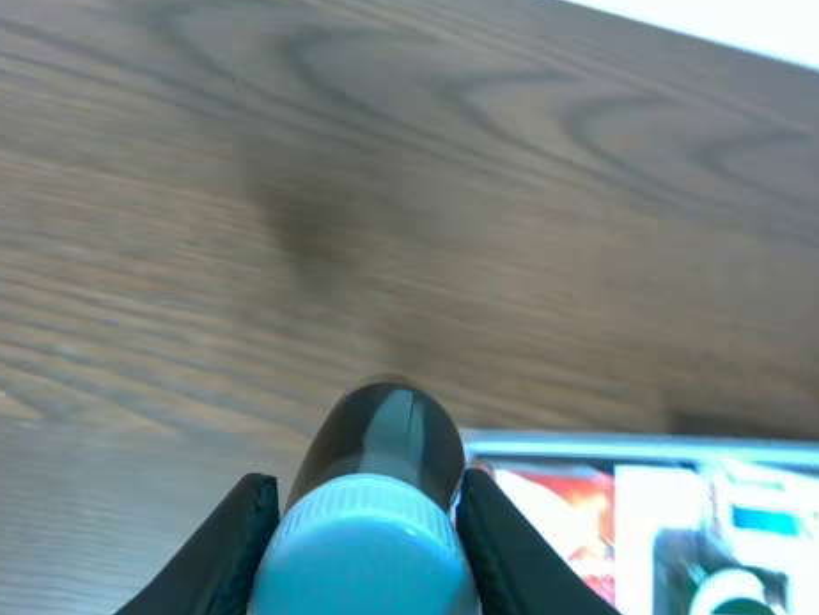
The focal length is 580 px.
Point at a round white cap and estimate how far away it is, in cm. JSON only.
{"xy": [364, 557], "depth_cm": 6.8}
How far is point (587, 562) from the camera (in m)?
0.30
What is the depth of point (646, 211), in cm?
40.4
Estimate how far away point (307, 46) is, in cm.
38.2
